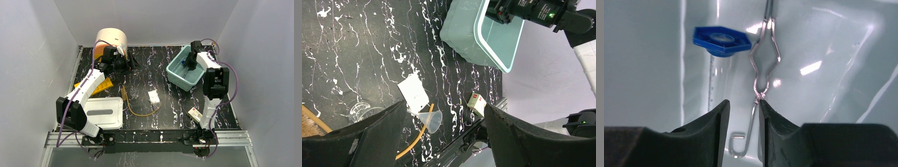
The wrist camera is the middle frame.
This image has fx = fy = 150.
Verify: pixel (574, 130) has smaller depth from the camera than pixel (376, 45).
(A) No
(B) Yes
A

Depth to the funnel at (431, 120), please.
(A) 77.7cm
(B) 39.4cm
B

Does the amber rubber hose at (412, 145) fall at a range of less than 30cm from the camera?
(A) No
(B) Yes
A

In the actual world, the funnel at (431, 120) is how far from the amber rubber hose at (412, 145)?
(A) 5.6cm
(B) 8.5cm
B

How far from the camera would you say pixel (439, 39) is?
(A) 42.0cm
(B) 169.7cm
(C) 84.4cm
(D) 20.9cm
A

